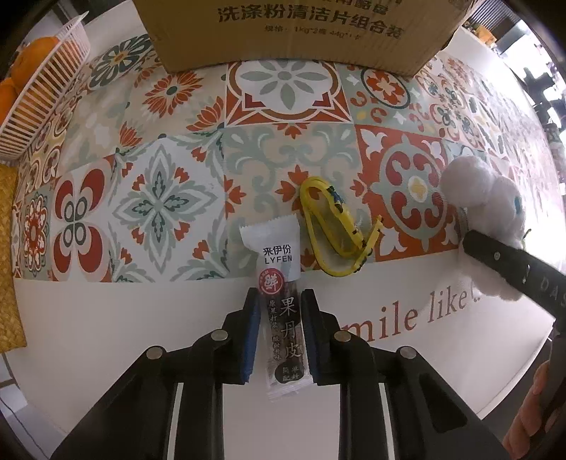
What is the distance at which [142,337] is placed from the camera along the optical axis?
0.120 meters

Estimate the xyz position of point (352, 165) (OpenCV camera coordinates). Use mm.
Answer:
(48, -51, 134)

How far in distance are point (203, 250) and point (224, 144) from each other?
70 millimetres

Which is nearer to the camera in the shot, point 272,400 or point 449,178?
point 449,178

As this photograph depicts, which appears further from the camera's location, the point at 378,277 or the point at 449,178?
the point at 378,277

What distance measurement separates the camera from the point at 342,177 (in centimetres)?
13.4

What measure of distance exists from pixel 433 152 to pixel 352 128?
0.258 feet

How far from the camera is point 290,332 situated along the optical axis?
107 mm

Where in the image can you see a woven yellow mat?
(7,268)

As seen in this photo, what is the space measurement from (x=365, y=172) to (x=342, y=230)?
0.048 m

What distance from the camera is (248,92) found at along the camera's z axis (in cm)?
13.2

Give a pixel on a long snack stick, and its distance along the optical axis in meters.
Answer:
(281, 311), 0.106 meters

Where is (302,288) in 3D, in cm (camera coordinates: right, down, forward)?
(1.3, 2.9, 12.8)

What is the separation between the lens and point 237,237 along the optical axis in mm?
128

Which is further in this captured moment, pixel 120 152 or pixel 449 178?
pixel 120 152

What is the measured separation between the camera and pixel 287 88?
13.4 cm

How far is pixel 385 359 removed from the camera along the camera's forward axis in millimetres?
65

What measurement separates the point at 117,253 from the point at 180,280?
5.5 cm

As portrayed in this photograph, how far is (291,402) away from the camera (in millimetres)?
124

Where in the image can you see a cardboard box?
[283, 32]

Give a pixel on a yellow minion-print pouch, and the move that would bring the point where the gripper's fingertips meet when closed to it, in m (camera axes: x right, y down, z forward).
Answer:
[330, 228], offset (0.029, -0.042, -0.010)
